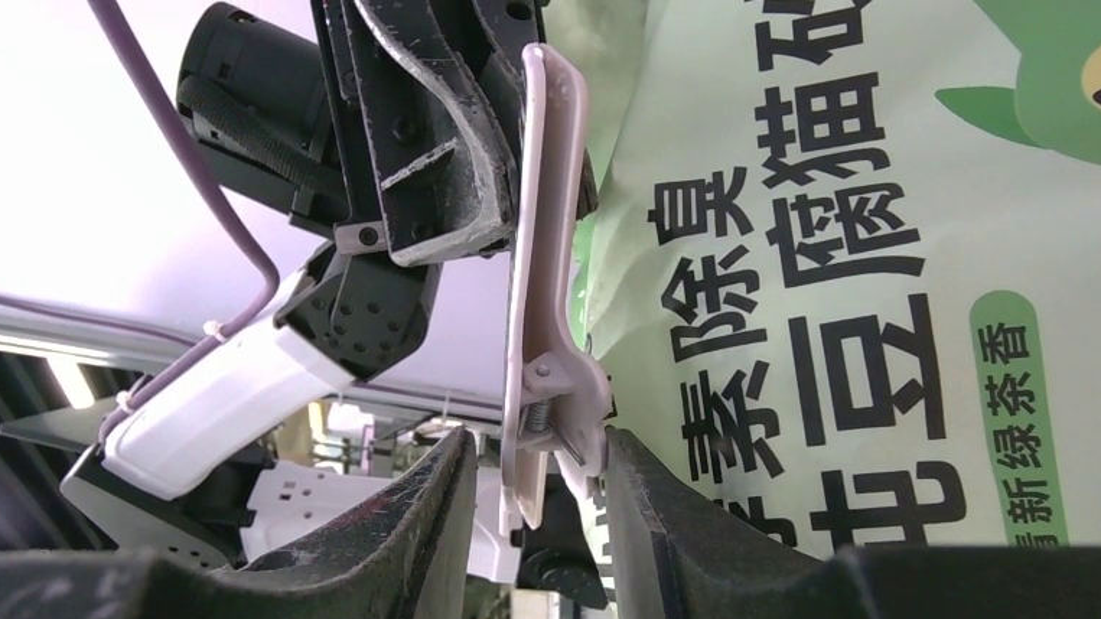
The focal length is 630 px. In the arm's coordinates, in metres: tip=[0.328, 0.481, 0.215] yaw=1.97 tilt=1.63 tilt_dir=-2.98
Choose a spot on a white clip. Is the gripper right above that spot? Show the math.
White clip: at (557, 385)
Where the gripper would land: (543, 436)
Offset right in the image ≈ 0.018 m
Offset up in the image ≈ -0.002 m
Image right, in the arm's axes = (cos(yaw), sin(yaw)) = (cos(1.97), sin(1.97)) = (-0.389, 0.921)
Image up, in the arm's axes = (-sin(yaw), cos(yaw)) = (-0.921, -0.389)
Move = offset right * image right + offset up * image up = 0.018 * (-0.389, 0.921) + (-0.002) * (-0.921, -0.389) = (-0.005, 0.017) m
New position = tip + move = (0.328, 0.481) + (-0.005, 0.017) = (0.323, 0.498) m
Distance to move = sqrt((-0.005)^2 + 0.017^2) = 0.018 m
Lined up (within 0.02 m)? 0.018 < 0.02, so yes
